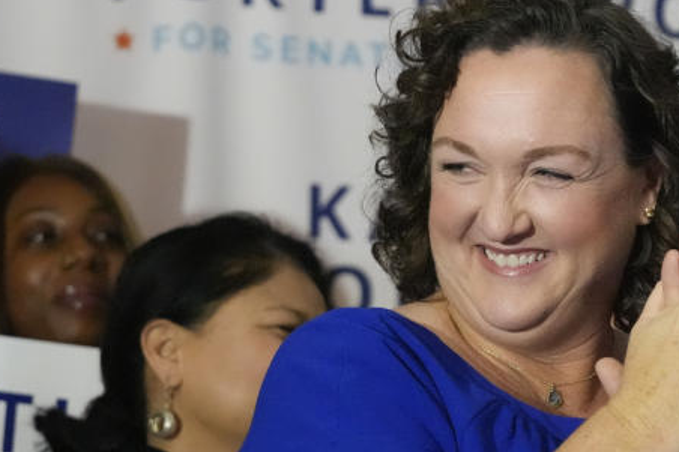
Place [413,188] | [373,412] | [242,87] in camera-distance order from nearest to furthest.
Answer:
[373,412] → [413,188] → [242,87]

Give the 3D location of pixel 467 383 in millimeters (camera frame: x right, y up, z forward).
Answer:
(117, -143, 1668)

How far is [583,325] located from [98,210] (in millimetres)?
1861

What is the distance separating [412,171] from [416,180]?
1 cm

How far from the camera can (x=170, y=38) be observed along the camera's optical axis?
12.0 feet

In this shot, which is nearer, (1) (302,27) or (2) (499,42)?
(2) (499,42)

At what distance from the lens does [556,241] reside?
1764 millimetres

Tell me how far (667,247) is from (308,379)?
0.50 m

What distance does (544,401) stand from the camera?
1.78 meters

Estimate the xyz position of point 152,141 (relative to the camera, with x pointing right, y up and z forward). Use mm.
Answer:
(-370, 166, 3659)

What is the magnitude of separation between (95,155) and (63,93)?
216mm

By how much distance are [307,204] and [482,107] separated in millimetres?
1950

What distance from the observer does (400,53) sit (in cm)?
191

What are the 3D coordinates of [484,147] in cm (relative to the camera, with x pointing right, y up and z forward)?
(14, 7, 174)

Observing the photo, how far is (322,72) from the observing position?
3706 mm

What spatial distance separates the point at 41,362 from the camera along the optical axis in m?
3.37

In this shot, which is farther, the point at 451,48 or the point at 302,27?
the point at 302,27

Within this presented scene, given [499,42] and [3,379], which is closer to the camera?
[499,42]

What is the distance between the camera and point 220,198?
12.1ft

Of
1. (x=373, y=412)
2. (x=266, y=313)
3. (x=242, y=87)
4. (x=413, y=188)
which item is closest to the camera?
(x=373, y=412)

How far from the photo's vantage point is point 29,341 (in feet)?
11.0

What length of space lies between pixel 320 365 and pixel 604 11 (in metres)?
0.49

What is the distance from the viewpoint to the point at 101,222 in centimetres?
356
